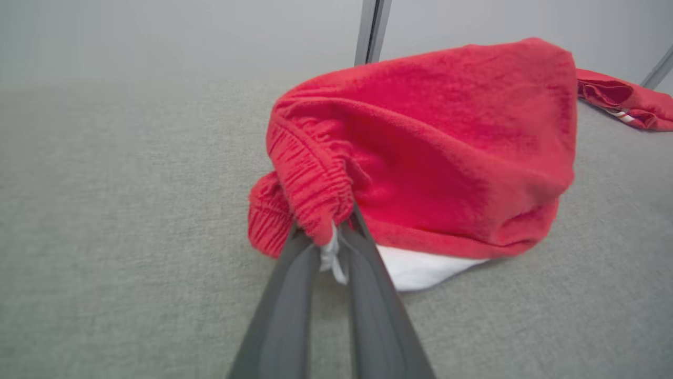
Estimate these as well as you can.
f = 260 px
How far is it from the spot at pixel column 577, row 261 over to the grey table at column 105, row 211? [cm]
29.5 cm
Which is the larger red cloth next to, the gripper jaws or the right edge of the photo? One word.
Jaws
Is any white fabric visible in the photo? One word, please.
Yes
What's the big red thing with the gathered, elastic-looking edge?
It's a piece of red fabric, probably a garment such as shorts.
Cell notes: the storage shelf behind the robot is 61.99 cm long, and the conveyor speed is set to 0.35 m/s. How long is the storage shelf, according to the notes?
The storage shelf is 61.99 cm long.
